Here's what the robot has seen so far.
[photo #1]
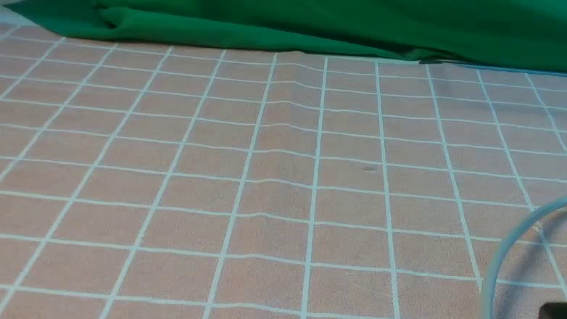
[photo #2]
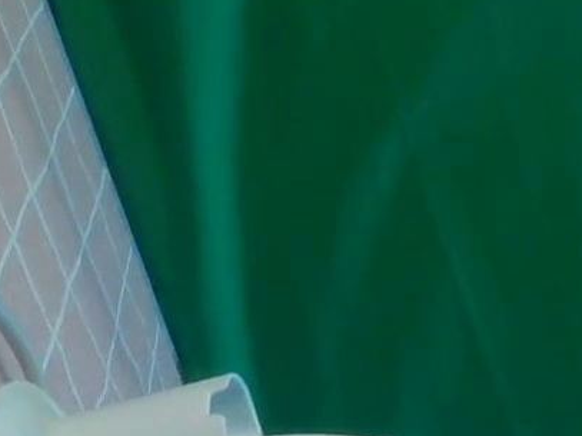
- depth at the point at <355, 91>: 66.6cm.
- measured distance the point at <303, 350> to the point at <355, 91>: 16.0cm.
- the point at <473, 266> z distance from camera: 70.1cm.
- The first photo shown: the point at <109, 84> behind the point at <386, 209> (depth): 13.3cm.
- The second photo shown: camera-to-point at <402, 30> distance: 64.7cm.
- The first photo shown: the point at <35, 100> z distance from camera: 51.7cm.
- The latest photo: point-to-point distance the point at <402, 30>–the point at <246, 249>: 15.2cm.
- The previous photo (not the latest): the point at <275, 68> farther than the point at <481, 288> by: 25.3cm.
